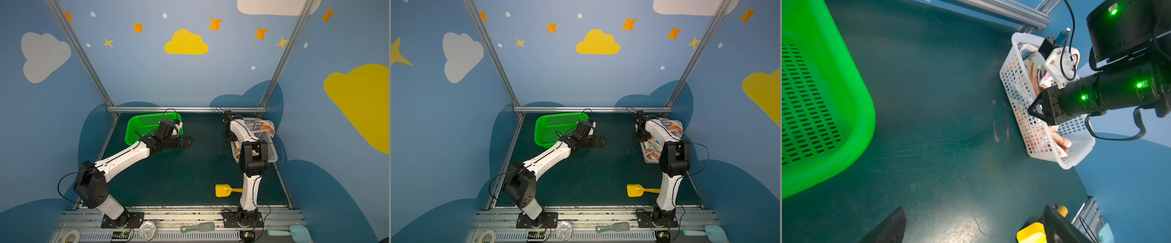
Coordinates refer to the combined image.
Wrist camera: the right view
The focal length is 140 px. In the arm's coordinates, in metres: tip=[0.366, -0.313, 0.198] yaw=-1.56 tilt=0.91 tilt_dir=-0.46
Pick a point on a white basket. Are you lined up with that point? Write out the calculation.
White basket: pixel (1065, 166)
Where the gripper would land if lowered vertically: (920, 189)
Error right in the image ≈ 0.303 m
Error up in the image ≈ 0.041 m
Image right, in the arm's axes = (cos(yaw), sin(yaw)) = (cos(-1.56), sin(-1.56)) = (0.011, -1.000)
Image up, in the arm's axes = (-sin(yaw), cos(yaw)) = (1.000, 0.011)
Move = error right × image right + error up × image up = 0.303 × (0.011, -1.000) + 0.041 × (1.000, 0.011) = (0.044, -0.303) m
New position = tip + move = (0.366, -0.313) + (0.044, -0.303) = (0.410, -0.616) m
Length of the move = √(0.044² + (-0.303)²) = 0.306 m
Lined up (within 0.02 m)? 0.306 ≥ 0.02, so no
